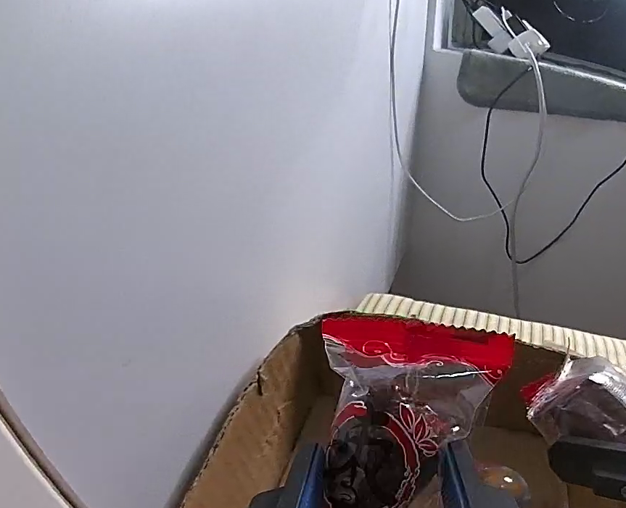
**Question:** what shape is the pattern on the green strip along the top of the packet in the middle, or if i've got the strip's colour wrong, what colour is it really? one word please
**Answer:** red

**Question:** How far into the scene is the open brown cardboard box @ column 240, row 438, counting from the camera (centimetres)? Return JSON.
**Answer:** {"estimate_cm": 18.0}

**Question:** Range to point column 479, row 162 (centimetres)? Return JSON.
**Answer:** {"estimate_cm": 60.1}

**Question:** Between the open brown cardboard box @ column 240, row 438 and point column 479, row 162, how far is it (centimetres)? Return JSON.
**Answer:** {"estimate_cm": 54.1}

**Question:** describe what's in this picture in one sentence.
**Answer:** a gripper is holding a clear plastic packet with a red top and dark contents over an open cardboard box, with a pale wall and some dangling cables behind it.

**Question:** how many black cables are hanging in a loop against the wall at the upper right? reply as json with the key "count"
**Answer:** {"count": 1}

**Question:** camera to point column 355, row 485 distance pls
I need it in centimetres. Return JSON.
**Answer:** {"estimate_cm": 10.0}

